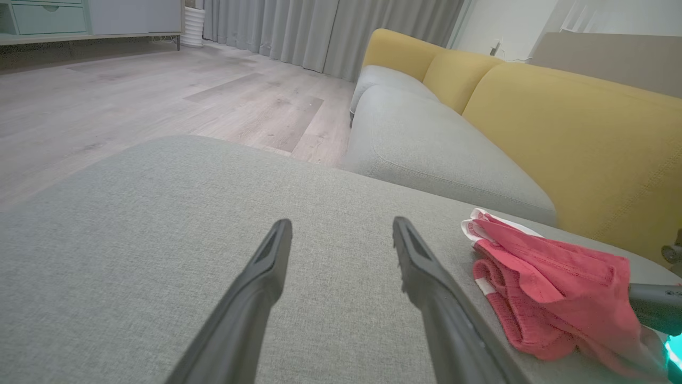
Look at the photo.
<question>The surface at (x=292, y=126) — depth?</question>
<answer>157.6cm</answer>
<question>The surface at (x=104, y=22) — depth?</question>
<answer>158.6cm</answer>
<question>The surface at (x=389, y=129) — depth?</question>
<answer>77.9cm</answer>
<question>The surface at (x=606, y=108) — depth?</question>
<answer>68.5cm</answer>
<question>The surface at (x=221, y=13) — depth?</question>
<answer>317.9cm</answer>
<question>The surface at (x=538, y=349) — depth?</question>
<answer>20.8cm</answer>
